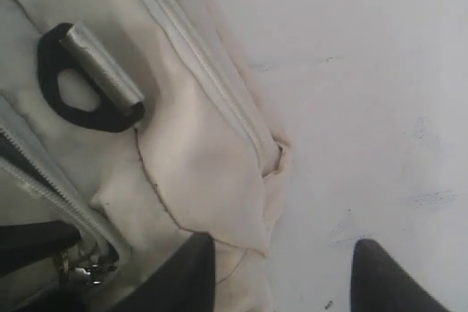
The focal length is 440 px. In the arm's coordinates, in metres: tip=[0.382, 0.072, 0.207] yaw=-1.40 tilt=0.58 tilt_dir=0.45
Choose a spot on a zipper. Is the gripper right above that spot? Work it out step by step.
Zipper: pixel (162, 5)
Where the gripper would land: (326, 256)
Gap right in the picture ≈ -0.057 m
Gap up in the picture ≈ 0.101 m
Picture right, in the arm's axes = (cos(yaw), sin(yaw)) = (cos(-1.40), sin(-1.40)) = (0.170, -0.985)
Picture up, in the arm's axes = (-sin(yaw), cos(yaw)) = (0.985, 0.170)
Move = gap right × picture right + gap up × picture up = -0.057 × (0.170, -0.985) + 0.101 × (0.985, 0.170) = (0.090, 0.073) m
Target = tip + move = (0.382, 0.072) + (0.090, 0.073) = (0.472, 0.145) m
Length of the move = √(0.090² + 0.073²) = 0.116 m
Lined up (within 0.02 m)? 0.116 ≥ 0.02, so no
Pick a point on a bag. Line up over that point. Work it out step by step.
Bag: pixel (144, 140)
Where the gripper would land: (326, 256)
Gap right in the picture ≈ -0.066 m
Gap up in the picture ≈ 0.048 m
Picture right, in the arm's axes = (cos(yaw), sin(yaw)) = (cos(-1.40), sin(-1.40)) = (0.170, -0.985)
Picture up, in the arm's axes = (-sin(yaw), cos(yaw)) = (0.985, 0.170)
Move = gap right × picture right + gap up × picture up = -0.066 × (0.170, -0.985) + 0.048 × (0.985, 0.170) = (0.036, 0.073) m
Target = tip + move = (0.382, 0.072) + (0.036, 0.073) = (0.418, 0.145) m
Length of the move = √(0.036² + 0.073²) = 0.081 m
Already lined up (within 0.02 m)? 0.081 ≥ 0.02, so no
